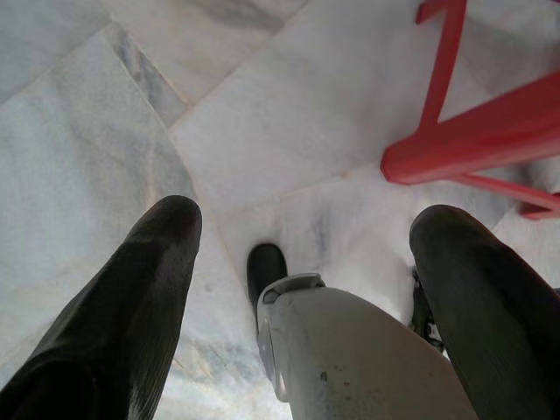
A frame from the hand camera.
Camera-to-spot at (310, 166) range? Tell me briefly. The spot at (310, 166) sits about 63.0 cm away.
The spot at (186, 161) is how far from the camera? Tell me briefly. Looks like 61.5 cm.
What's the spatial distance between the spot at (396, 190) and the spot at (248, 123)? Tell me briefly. approx 29.2 cm
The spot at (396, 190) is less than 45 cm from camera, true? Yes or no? no
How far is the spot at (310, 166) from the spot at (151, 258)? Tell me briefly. It's about 57.1 cm.
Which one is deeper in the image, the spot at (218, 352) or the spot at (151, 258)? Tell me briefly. The spot at (218, 352) is further away.
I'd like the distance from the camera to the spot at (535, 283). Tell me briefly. Close to 6.7 cm.
